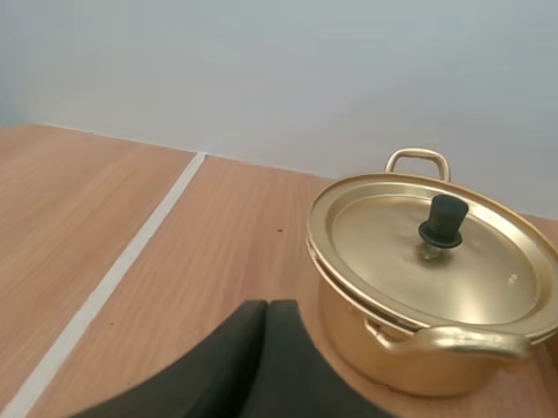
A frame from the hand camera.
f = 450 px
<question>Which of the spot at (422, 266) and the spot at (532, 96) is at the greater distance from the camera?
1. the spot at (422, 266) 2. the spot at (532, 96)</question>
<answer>2</answer>
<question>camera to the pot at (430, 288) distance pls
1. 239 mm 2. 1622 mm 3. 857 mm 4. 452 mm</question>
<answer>1</answer>
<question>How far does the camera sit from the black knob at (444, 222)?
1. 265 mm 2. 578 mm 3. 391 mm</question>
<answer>1</answer>
